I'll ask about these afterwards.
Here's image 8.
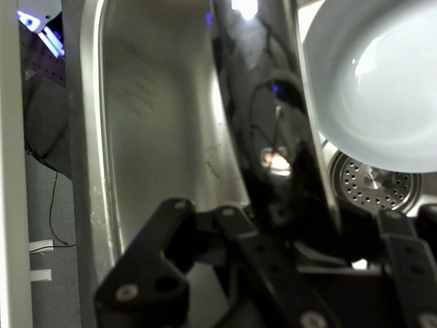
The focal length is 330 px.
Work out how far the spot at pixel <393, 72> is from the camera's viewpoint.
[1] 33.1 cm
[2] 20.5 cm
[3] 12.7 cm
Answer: [1]
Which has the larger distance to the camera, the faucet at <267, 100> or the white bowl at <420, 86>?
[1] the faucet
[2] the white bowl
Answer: [2]
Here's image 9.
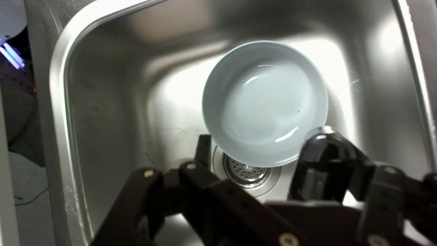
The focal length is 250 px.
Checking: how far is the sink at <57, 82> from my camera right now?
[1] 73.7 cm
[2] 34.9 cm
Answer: [2]
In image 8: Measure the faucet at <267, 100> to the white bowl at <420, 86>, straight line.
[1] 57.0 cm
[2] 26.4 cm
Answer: [2]
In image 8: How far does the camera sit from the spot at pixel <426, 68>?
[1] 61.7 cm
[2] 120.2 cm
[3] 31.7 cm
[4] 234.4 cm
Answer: [3]
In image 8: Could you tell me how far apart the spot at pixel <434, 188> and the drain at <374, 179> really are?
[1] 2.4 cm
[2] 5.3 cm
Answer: [2]
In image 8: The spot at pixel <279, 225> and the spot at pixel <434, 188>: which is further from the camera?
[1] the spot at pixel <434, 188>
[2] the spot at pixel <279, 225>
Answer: [1]
